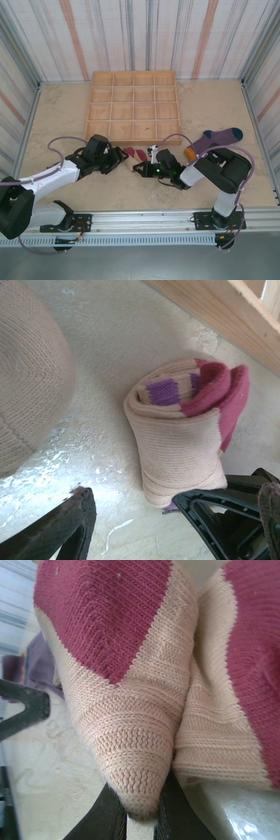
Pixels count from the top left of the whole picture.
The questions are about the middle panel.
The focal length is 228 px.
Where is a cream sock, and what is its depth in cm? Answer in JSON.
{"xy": [179, 437], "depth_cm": 11.9}
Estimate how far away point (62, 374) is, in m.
0.088
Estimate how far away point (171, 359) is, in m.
0.158
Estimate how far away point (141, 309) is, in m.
0.136
